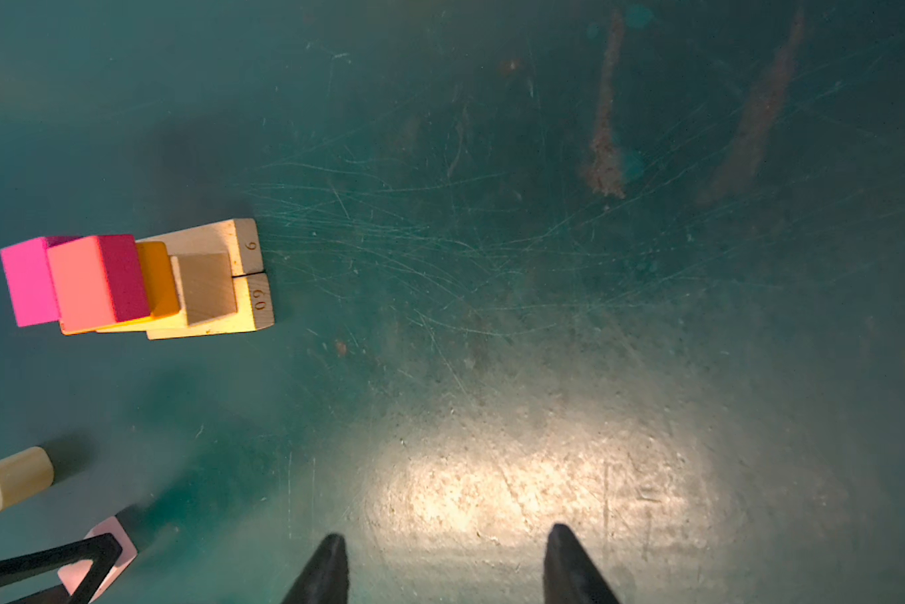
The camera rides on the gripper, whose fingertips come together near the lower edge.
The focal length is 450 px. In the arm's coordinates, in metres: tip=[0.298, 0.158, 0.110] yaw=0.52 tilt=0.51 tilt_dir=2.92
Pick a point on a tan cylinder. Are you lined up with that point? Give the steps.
Tan cylinder: pixel (6, 483)
Spot straight below the gripper: (522, 398)
Offset right in the image ~ -0.330 m
Offset up in the image ~ -0.088 m
Image right, in the arm's axes = (cos(yaw), sin(yaw)) = (cos(0.52), sin(0.52)) = (0.868, 0.497)
Image up, in the arm's axes = (-sin(yaw), cos(yaw)) = (-0.497, 0.868)
Move = offset right * image right + offset up * image up = -0.330 * (0.868, 0.497) + (-0.088) * (-0.497, 0.868) = (-0.243, -0.240) m
Goal = tip + move = (0.298, 0.158) + (-0.243, -0.240) = (0.055, -0.082) m
Length of the move = sqrt((-0.243)**2 + (-0.240)**2) = 0.342 m
Lined up (within 0.02 m)? 0.342 >= 0.02, so no
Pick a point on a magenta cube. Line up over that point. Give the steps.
Magenta cube: pixel (24, 260)
Spot straight below the gripper: (522, 398)
Offset right in the image ~ -0.178 m
Offset up in the image ~ 0.053 m
Image right, in the arm's axes = (cos(yaw), sin(yaw)) = (cos(0.52), sin(0.52)) = (0.868, 0.497)
Image up, in the arm's axes = (-sin(yaw), cos(yaw)) = (-0.497, 0.868)
Move = offset right * image right + offset up * image up = -0.178 * (0.868, 0.497) + 0.053 * (-0.497, 0.868) = (-0.181, -0.042) m
Goal = tip + move = (0.298, 0.158) + (-0.181, -0.042) = (0.117, 0.116) m
Length of the move = sqrt((-0.181)**2 + (-0.042)**2) = 0.186 m
Lined up before moving (within 0.02 m)? 0.186 >= 0.02, so no
